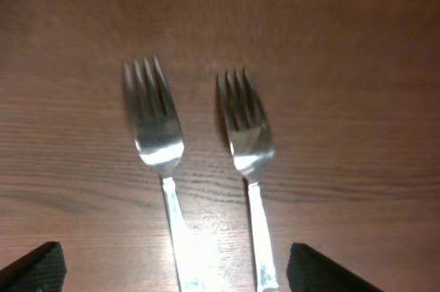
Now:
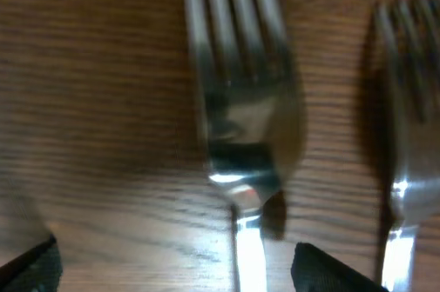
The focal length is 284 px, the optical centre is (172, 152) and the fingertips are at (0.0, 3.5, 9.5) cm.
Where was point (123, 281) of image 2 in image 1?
[106, 221]
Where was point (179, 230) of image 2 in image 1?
[134, 191]
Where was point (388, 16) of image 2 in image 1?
[223, 81]
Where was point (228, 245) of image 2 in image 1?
[161, 198]
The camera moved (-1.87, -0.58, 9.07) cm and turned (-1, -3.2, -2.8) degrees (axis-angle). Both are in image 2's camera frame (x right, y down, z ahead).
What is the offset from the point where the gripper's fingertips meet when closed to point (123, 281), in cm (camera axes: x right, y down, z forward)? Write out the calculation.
Match in image 1: (106, 221)
Lens distortion: small
Without the rotation = (106, 221) rotated by (1, 3.2, 2.8) degrees = (120, 212)
Shift in y = 212 - 281 = -69 px
Pixels from centre = 212 - 152 = 60 px
Depth = (focal length * move down - pixels from centre * move ahead) / shift = (284 * (-0.58) - 60 * 9.07) / (-69) = (-164.72 - 544.2) / (-69) = -708.92 / (-69) = 10.3 cm
Right of the camera = (x - centre x) * depth / focal length = (123 - 172) * 10.3 / 284 = -1.8 cm
Down from the camera = (y - centre y) * depth / focal length = (281 - 152) * 10.3 / 284 = 4.7 cm
Offset = (right, down, depth) - fingertips = (-1.8, 4.7, 10.3) - (0.0, 3.5, 9.5) = (-1.8, 1.2, 0.8) cm
Would closing now pinch that exact spot? maybe
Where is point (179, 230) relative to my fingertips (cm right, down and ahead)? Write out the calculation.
Match in image 1: (134, 191)
Lens distortion: small
Without the rotation = (134, 191) rotated by (1, 3.2, 2.8) degrees = (148, 184)
Shift in y = 184 - 230 = -46 px
Pixels from centre = 184 - 152 = 32 px
Depth = (focal length * move down - pixels from centre * move ahead) / shift = (284 * (-0.58) - 32 * 9.07) / (-46) = (-164.72 - 290.24) / (-46) = -454.96 / (-46) = 9.9 cm
Right of the camera = (x - centre x) * depth / focal length = (179 - 172) * 9.9 / 284 = 0.2 cm
Down from the camera = (y - centre y) * depth / focal length = (230 - 152) * 9.9 / 284 = 2.7 cm
Offset = (right, down, depth) - fingertips = (0.2, 2.7, 9.9) - (0.0, 3.5, 9.5) = (0.2, -0.8, 0.4) cm
Would closing now pinch that exact spot? maybe
